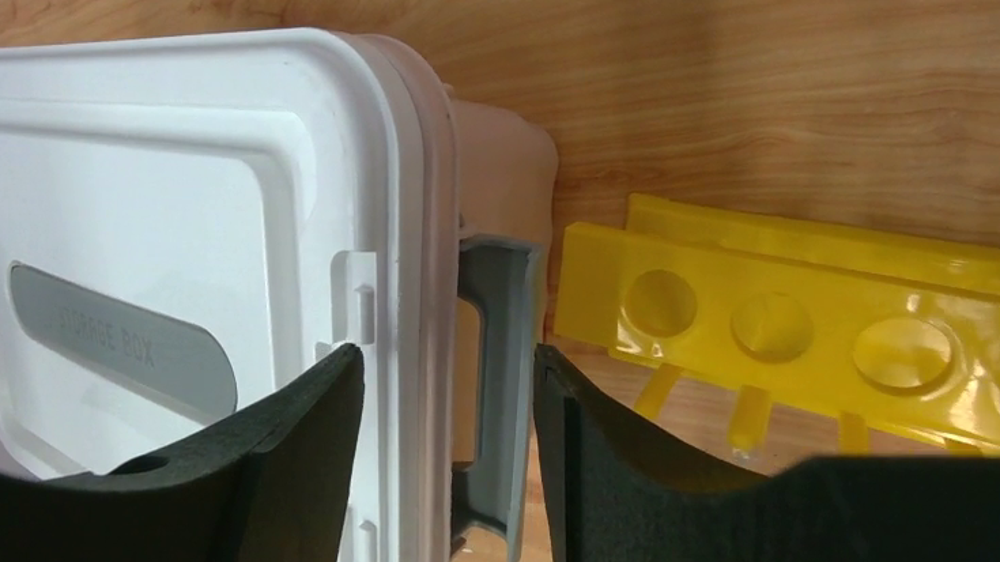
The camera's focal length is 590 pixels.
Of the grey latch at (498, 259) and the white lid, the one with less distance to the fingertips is the grey latch.
